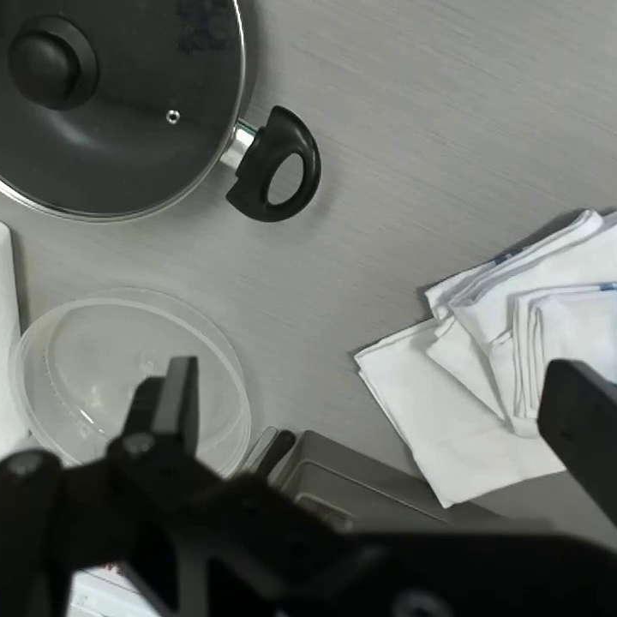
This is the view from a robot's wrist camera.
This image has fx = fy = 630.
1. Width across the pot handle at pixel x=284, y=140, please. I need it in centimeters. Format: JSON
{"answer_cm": 6.2}
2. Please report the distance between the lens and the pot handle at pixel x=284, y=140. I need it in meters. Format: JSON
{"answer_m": 0.433}
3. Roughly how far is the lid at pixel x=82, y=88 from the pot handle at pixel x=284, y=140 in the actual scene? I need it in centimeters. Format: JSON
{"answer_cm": 13.7}
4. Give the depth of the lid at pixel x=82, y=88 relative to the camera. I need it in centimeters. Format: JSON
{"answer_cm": 40.7}
